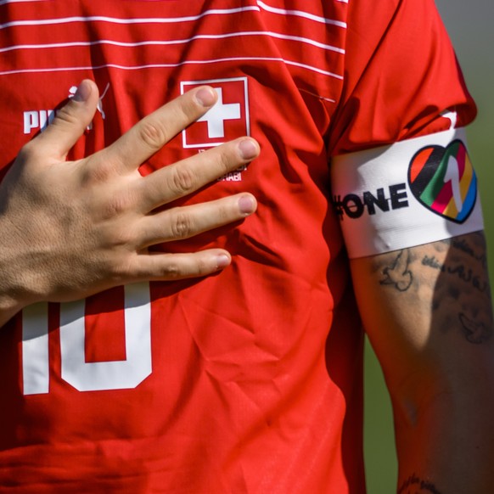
[INFO] width (the white captain armband): 6.9 cm.
[INFO] grip width for the rainbow heart logo: 4.4 cm.
[INFO] measured depth of the white square badge: 78.5 cm.
[INFO] the white captain armband distance to camera: 80.3 cm.
[INFO] camera range to the rainbow heart logo: 80.7 cm.
